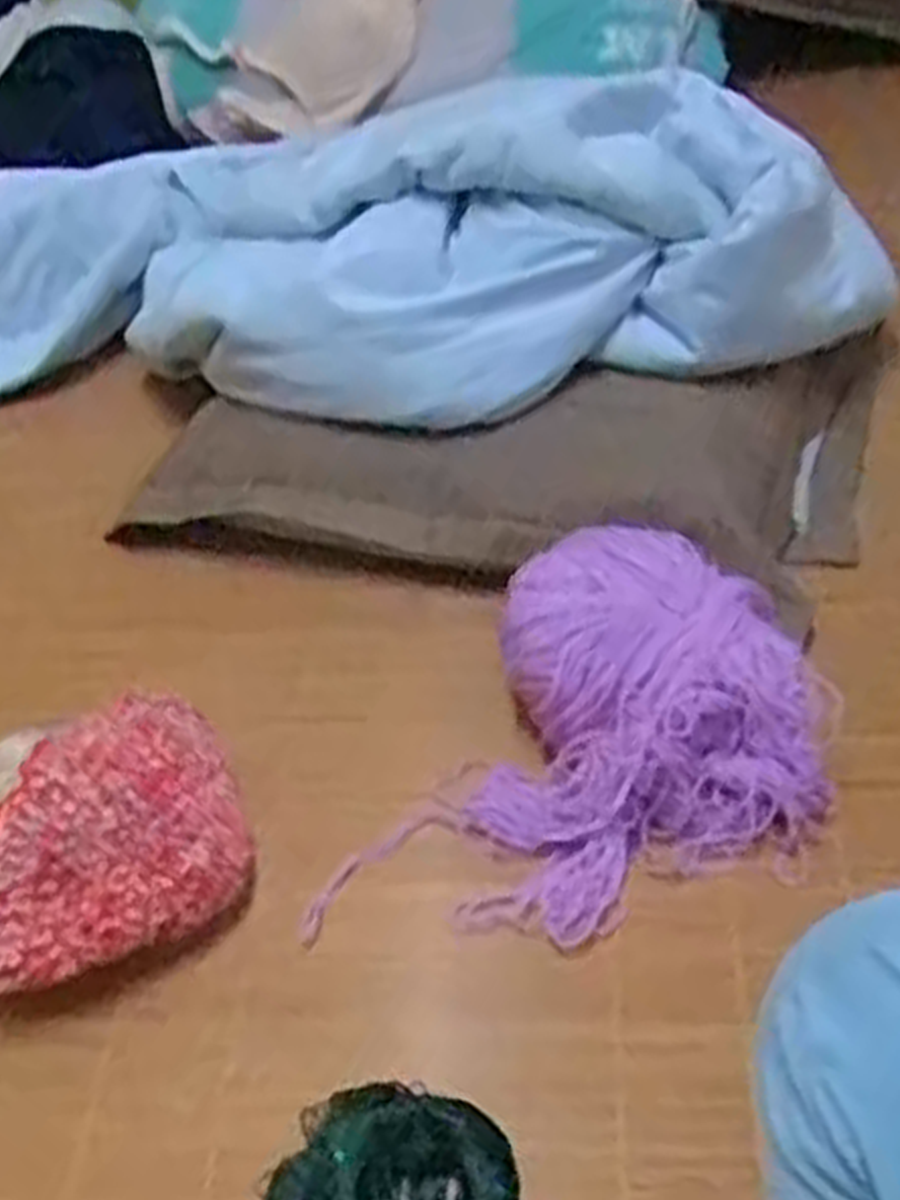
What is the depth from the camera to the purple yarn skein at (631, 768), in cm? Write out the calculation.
Edge pixels: (303, 937), (766, 595)
Actual span across the view: about 30.0 cm
Span in the image = sqrt((766 - 303)^2 + (937 - 595)^2) = 576 px
Focal length: about 1330 px
Depth = focal length * actual span / span in the image = 1330 * 30.0 / 576 = 69.3 cm
